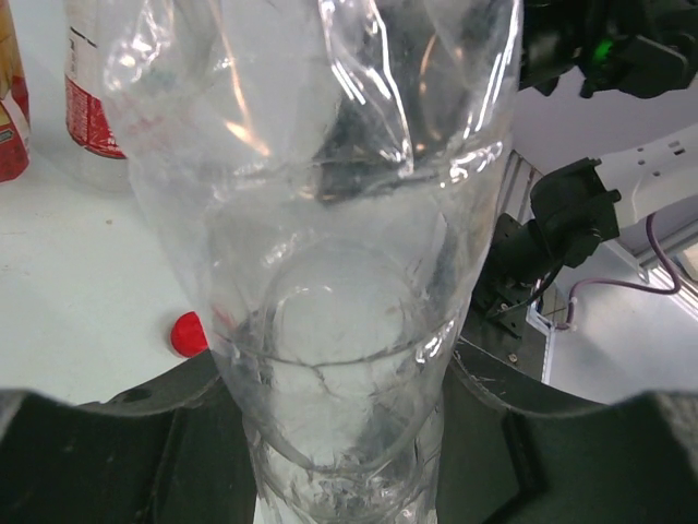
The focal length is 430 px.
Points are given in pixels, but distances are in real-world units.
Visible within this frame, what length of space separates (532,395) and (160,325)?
276mm

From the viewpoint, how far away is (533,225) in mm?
467

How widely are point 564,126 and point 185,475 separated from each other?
2.550 ft

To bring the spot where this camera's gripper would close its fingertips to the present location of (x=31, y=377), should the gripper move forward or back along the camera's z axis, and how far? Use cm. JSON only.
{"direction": "forward", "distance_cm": 9.3}

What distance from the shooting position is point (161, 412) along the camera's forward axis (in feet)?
0.203

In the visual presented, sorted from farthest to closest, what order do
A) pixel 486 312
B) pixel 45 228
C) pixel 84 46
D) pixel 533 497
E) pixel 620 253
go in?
pixel 620 253 → pixel 486 312 → pixel 45 228 → pixel 84 46 → pixel 533 497

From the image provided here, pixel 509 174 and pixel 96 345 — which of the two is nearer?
pixel 96 345

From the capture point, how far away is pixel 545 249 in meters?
0.455

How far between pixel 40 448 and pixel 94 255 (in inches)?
11.76

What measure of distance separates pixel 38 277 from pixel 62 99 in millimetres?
177

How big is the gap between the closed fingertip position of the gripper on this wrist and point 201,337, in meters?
0.178

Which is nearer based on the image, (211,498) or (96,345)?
(211,498)

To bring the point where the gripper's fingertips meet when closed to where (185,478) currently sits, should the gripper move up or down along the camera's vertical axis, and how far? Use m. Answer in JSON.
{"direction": "down", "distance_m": 0.017}

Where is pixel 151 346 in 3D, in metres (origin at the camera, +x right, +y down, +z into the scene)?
(-0.135, 0.054, 0.283)

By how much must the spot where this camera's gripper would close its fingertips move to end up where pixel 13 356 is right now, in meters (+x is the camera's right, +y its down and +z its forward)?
(-0.194, 0.035, 0.094)

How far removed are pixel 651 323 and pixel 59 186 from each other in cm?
76.4

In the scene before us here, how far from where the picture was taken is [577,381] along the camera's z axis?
47.8cm

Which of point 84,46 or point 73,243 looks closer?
point 84,46

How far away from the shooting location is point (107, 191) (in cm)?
33.0

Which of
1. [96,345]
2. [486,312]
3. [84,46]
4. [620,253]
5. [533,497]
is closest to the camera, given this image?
[533,497]

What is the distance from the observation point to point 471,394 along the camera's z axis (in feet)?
0.261

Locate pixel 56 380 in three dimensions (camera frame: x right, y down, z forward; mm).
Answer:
(-174, 67, 247)

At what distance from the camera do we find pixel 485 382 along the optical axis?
0.269 feet

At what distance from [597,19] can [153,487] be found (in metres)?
0.332

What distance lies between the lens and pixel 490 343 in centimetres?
43.7

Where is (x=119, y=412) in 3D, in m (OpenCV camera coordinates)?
(-0.034, 0.021, 0.061)

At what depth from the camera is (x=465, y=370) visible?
89 millimetres
